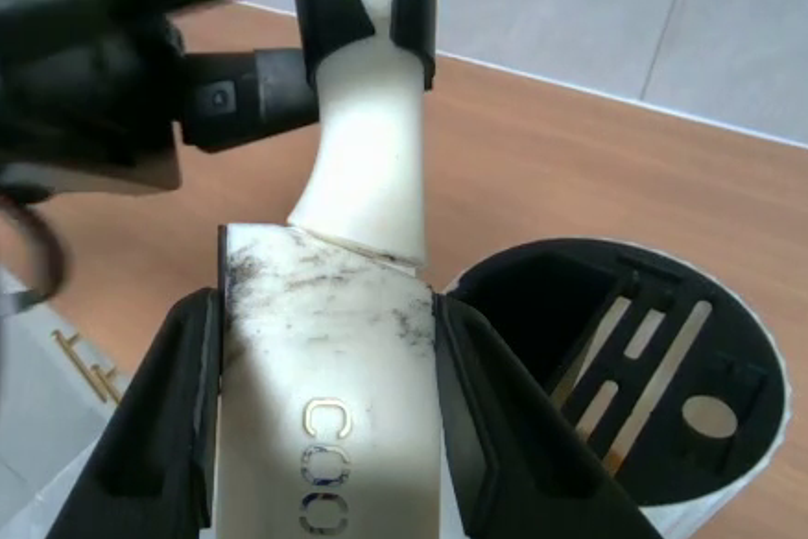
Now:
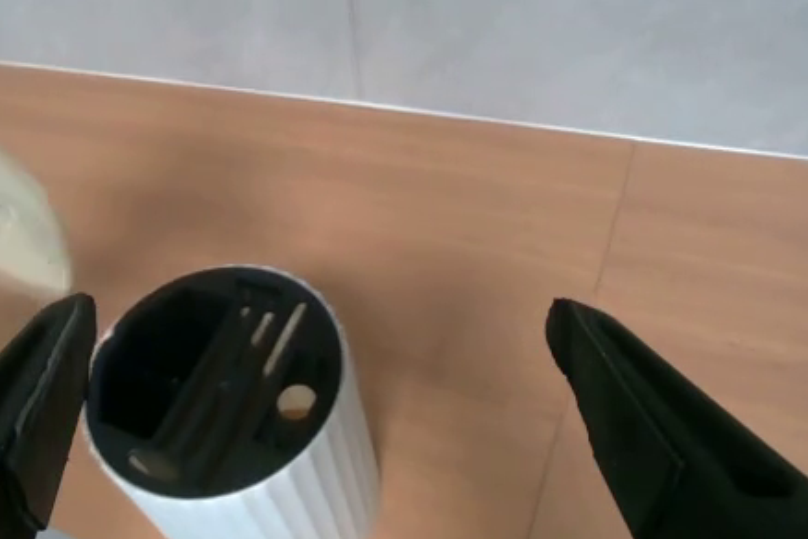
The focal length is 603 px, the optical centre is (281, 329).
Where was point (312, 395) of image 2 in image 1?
[732, 417]
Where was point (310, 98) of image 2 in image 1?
[577, 92]
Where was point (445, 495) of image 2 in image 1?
out of view
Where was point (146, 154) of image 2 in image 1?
hidden
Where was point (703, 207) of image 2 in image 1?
out of view
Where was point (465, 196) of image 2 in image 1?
[767, 228]
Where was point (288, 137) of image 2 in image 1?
[542, 130]
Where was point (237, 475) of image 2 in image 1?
[643, 492]
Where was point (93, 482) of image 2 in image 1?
hidden
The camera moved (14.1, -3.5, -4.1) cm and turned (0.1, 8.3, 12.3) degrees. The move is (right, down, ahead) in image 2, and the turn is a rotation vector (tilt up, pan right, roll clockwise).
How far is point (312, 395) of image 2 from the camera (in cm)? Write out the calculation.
In image 1: (732, 417)
Lens distortion: small
With the camera's turn undone = (732, 417) rotated by (-0.1, -8.3, -12.3) degrees = (616, 330)
Parallax in x = 616 - 312 = 304 px
Pixels from centre = 616 - 281 = 335 px
Depth = (focal length * move right - pixels from centre * move ahead) / parallax = (603 * 14.1 - 335 * (-4.1)) / 304 = (8502.3 - (-1373.5)) / 304 = 9875.8 / 304 = 32.5 cm
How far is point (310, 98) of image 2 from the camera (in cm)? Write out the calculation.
In image 1: (577, 92)
Lens distortion: small
With the camera's turn undone = (577, 92) rotated by (-0.1, -8.3, -12.3) degrees = (423, 60)
Parallax in x = 423 - 310 = 113 px
Pixels from centre = 423 - 281 = 142 px
Depth = (focal length * move right - pixels from centre * move ahead) / parallax = (603 * 14.1 - 142 * (-4.1)) / 113 = (8502.3 - (-582.2)) / 113 = 9084.5 / 113 = 80.4 cm
